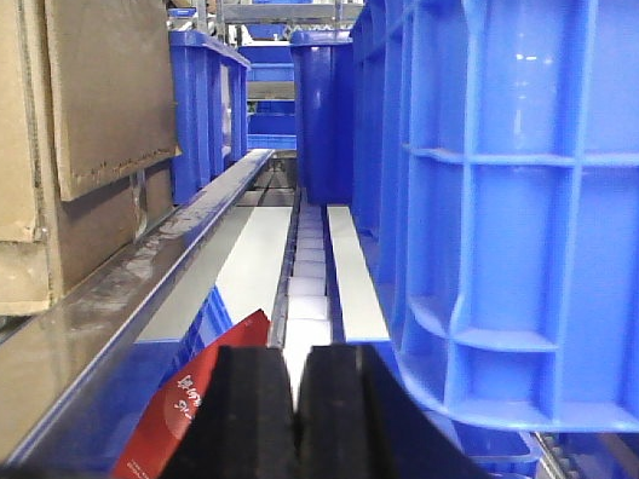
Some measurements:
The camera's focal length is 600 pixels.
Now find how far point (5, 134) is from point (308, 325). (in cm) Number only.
18.7

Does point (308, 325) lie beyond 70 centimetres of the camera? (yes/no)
no

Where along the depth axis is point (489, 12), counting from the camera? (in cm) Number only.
18.2

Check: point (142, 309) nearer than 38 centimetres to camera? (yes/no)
yes

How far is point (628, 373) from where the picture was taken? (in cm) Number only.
21.1

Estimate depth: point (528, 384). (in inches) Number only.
8.5

